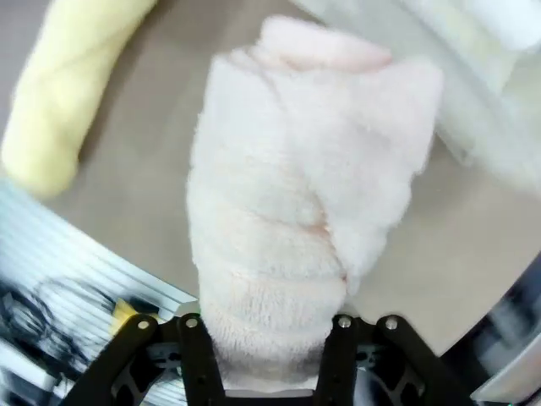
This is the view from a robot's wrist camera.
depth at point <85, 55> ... 0.172 m.
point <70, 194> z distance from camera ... 0.277 m.
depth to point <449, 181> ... 0.319 m.
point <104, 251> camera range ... 0.469 m.
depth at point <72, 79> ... 0.178 m.
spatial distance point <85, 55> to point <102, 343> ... 0.604 m.
